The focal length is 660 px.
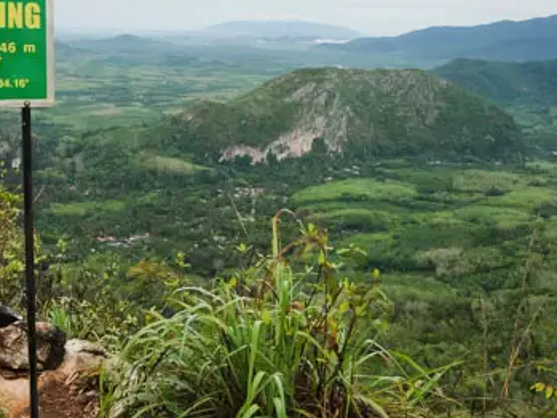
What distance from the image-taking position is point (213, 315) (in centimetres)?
361

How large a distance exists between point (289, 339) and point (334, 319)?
0.80 feet

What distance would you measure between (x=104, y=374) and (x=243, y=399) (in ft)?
3.70

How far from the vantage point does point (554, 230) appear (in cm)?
5600

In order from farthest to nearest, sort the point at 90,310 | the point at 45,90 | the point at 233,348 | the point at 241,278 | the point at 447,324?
the point at 447,324
the point at 90,310
the point at 241,278
the point at 233,348
the point at 45,90

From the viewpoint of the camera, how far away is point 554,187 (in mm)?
85284

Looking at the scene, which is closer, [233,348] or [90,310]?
[233,348]

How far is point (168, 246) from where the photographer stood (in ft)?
149

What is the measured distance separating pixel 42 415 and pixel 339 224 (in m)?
67.6

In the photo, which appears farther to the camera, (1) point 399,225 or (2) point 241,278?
(1) point 399,225

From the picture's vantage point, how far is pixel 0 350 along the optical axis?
465 centimetres

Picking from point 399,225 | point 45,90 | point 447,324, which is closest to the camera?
point 45,90

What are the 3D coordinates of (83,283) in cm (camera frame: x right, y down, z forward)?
(-277, 106, 905)

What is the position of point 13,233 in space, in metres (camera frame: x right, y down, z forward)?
(-2.70, 0.25, 6.40)

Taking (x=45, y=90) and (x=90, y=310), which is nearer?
(x=45, y=90)

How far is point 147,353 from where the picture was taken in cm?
371

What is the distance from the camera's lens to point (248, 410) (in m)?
2.95

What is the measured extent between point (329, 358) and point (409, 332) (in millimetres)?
21636

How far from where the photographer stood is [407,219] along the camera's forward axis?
75599 mm

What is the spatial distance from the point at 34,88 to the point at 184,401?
1763 millimetres

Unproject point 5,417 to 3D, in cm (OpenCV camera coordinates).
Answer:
(-158, 121, 362)

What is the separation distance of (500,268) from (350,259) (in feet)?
164

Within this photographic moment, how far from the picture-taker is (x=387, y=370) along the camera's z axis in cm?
398
